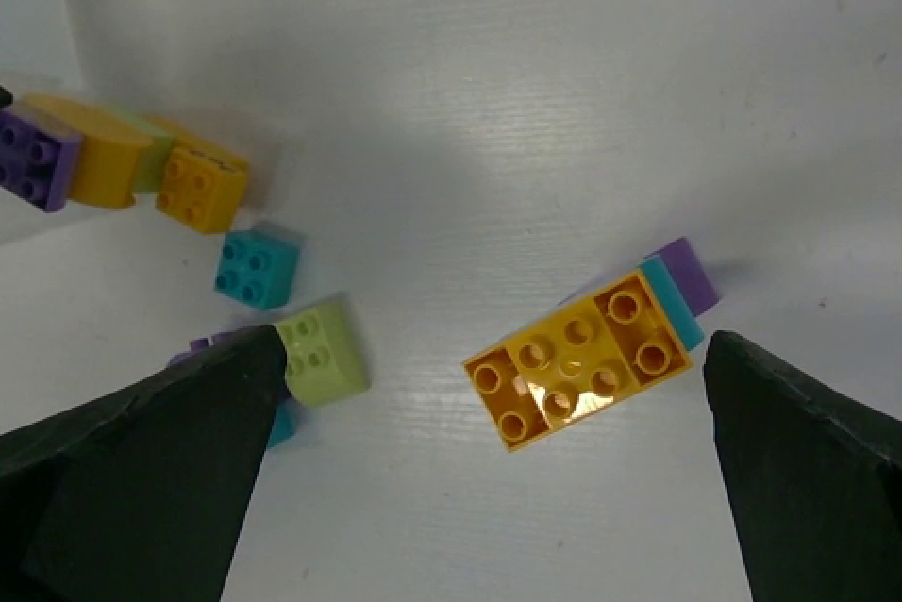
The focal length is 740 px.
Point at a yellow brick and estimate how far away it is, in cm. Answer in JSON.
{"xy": [604, 348], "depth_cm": 21.4}
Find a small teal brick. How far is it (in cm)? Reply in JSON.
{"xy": [257, 268], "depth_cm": 36.1}
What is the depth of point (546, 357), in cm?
21.6
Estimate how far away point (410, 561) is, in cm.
37.4
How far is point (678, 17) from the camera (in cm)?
30.7
